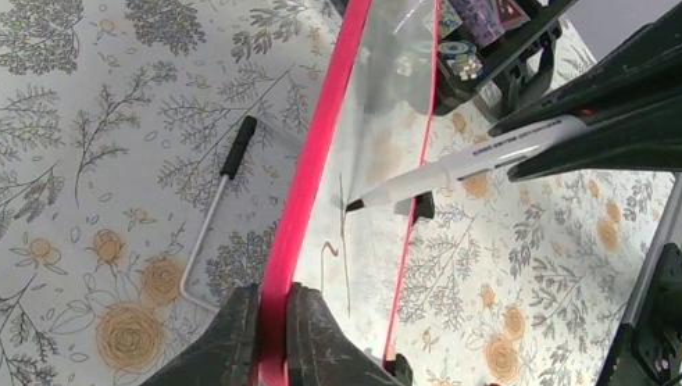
> Length of the straight line joining the spot at (207,282) and the spot at (197,88) (millimeters)?
142 millimetres
> Range to the spot at (578,81) (millimeters)?
201 millimetres
> Find the depth of the spot at (318,2). I need it in millimeters.
537 millimetres
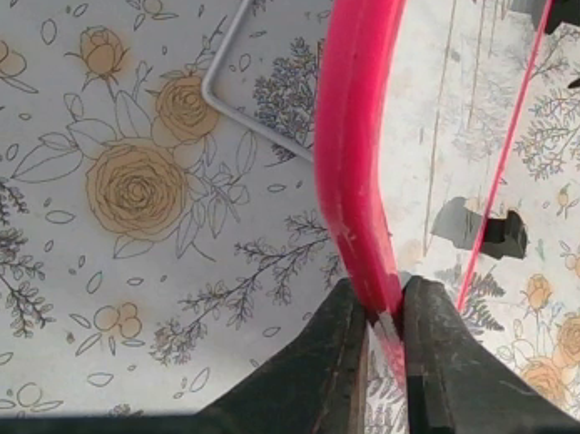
> Length of the straight line joining the spot at (121,80) and the spot at (101,59) (millimeters)?
11 millimetres
> Range to the spot at (567,334) (millimeters)?
392 millimetres
> Find the depth of the spot at (296,176). I need it in millimeters.
328 millimetres
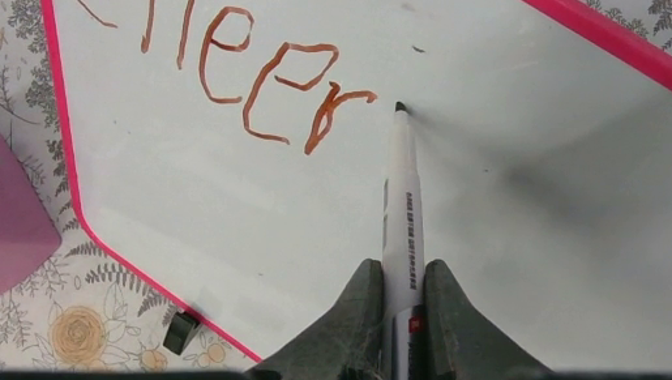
> Length of the straight line joining the spot at (493,9) and the spot at (135,300) (millimeters)?
332 millimetres
> Range to the spot at (320,142) (millimeters)?
213 millimetres
> Find the depth of the spot at (135,300). I need it in millimeters.
400 millimetres
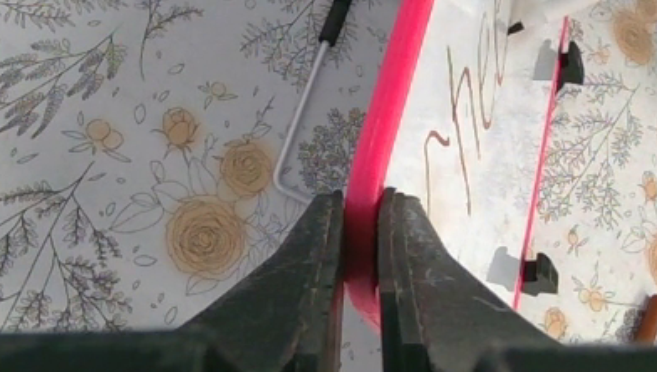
> Length of the straight line joining the spot at (257,166) and the spot at (222,166) (millimeters)?
19 millimetres
> Range to the spot at (257,166) (millimeters)?
377 millimetres
> Find the depth of the spot at (111,153). I need it in millimeters.
347 millimetres
